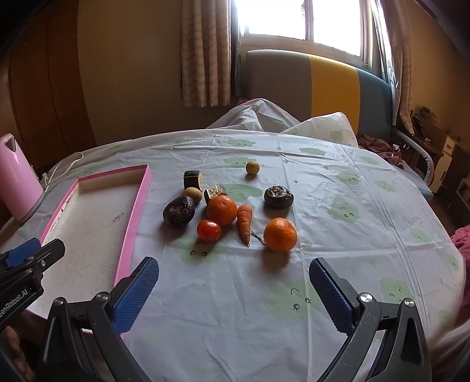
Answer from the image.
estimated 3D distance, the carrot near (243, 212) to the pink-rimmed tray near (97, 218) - 24.5 cm
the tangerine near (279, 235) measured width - 3.9 cm
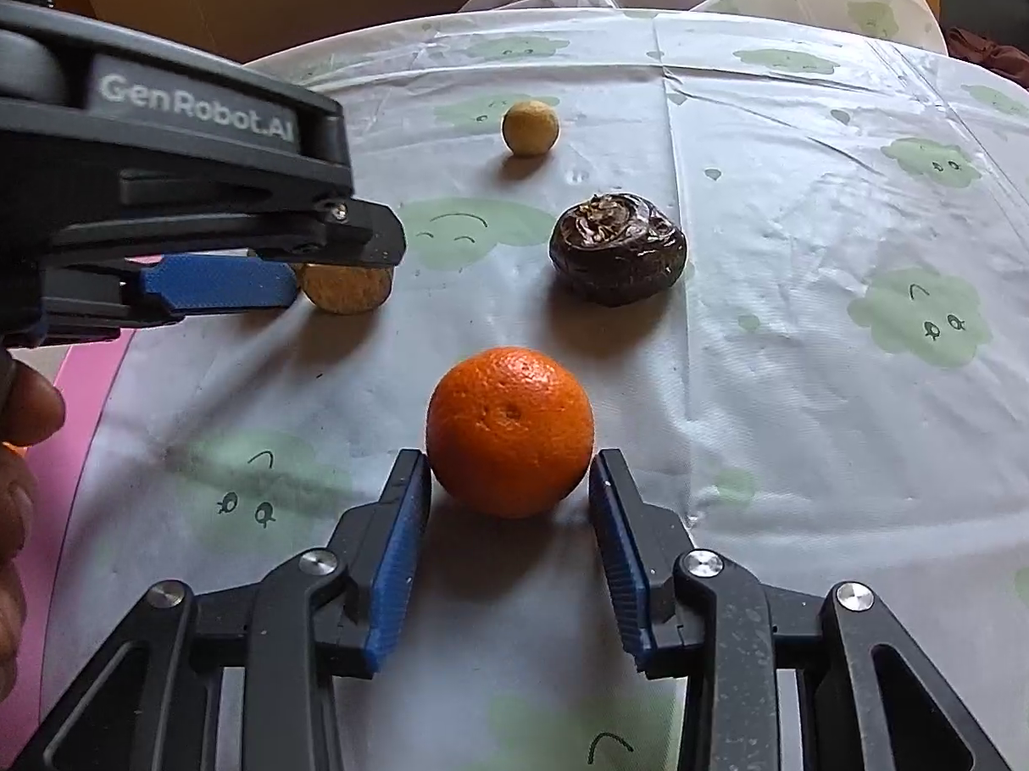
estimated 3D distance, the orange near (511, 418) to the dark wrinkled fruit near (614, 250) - 6.9 cm
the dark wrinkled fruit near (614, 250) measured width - 3.9 cm
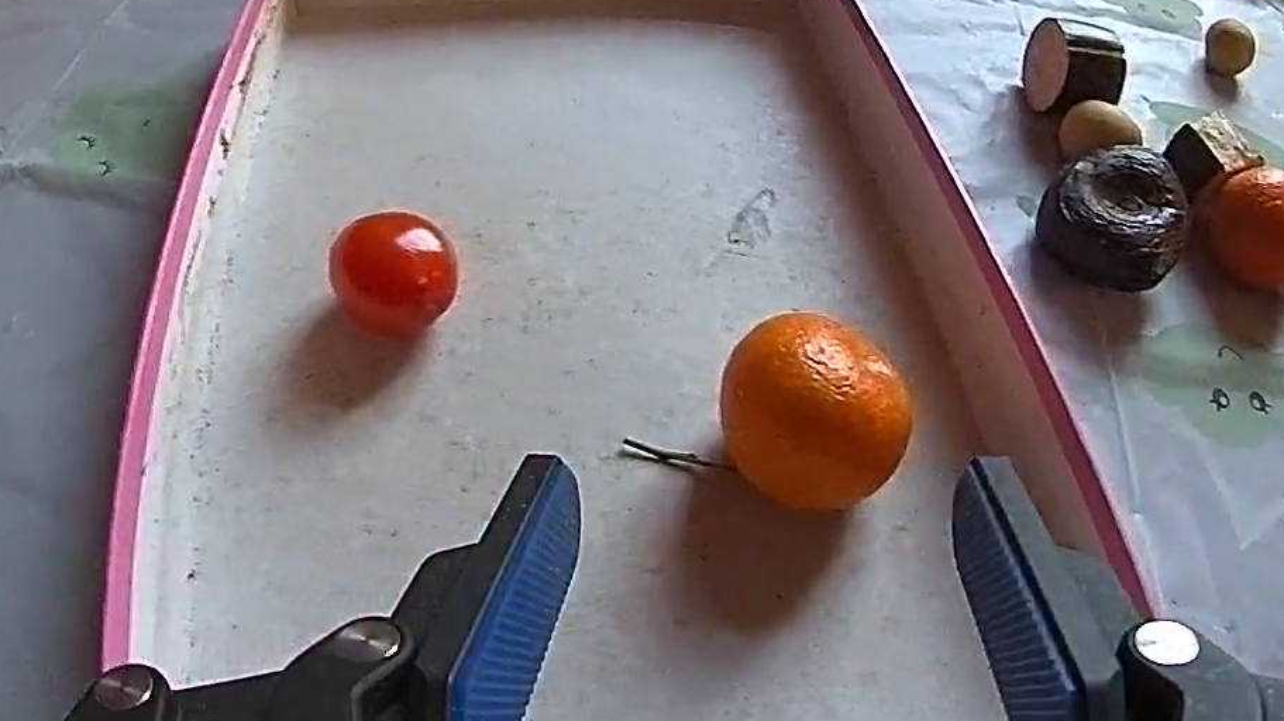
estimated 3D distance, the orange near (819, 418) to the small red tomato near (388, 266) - 9.6 cm
